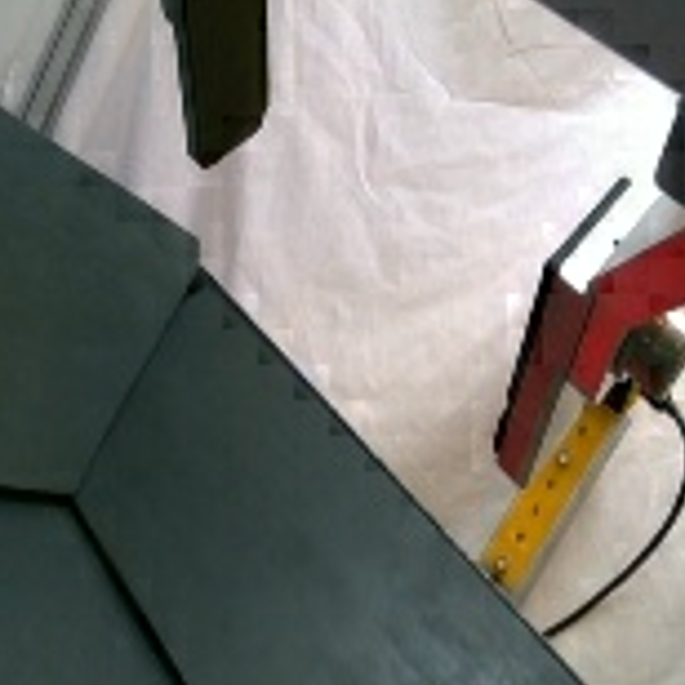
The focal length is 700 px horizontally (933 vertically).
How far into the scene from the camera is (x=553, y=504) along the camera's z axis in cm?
55.1

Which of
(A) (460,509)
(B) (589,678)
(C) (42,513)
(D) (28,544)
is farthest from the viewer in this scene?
(A) (460,509)

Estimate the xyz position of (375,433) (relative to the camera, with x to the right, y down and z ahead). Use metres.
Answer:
(0.031, 0.065, 0.659)

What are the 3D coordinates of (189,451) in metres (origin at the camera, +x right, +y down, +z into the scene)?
(-0.122, 0.065, 0.546)

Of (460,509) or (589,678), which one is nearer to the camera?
(589,678)

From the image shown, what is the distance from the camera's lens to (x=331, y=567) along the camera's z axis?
496 mm

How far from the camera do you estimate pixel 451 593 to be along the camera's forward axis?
493 mm

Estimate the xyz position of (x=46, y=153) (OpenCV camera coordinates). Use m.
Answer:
(-0.226, -0.108, 0.529)

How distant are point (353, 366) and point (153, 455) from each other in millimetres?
223

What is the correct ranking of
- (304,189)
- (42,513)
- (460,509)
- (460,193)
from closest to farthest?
1. (42,513)
2. (460,509)
3. (460,193)
4. (304,189)

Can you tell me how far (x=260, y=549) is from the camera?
500 mm

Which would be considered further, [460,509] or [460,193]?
[460,193]

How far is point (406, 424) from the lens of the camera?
0.65 meters

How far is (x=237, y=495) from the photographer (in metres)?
0.53

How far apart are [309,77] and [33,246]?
0.39 meters

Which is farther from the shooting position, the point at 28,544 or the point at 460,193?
the point at 460,193

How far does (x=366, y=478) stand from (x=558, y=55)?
1.224 feet

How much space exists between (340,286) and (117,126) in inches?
15.25

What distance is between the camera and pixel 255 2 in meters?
0.15

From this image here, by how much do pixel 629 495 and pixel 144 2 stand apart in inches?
29.71

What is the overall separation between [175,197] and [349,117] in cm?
22.8

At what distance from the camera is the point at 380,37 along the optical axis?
78.2 centimetres

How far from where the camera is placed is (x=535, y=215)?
0.66 meters
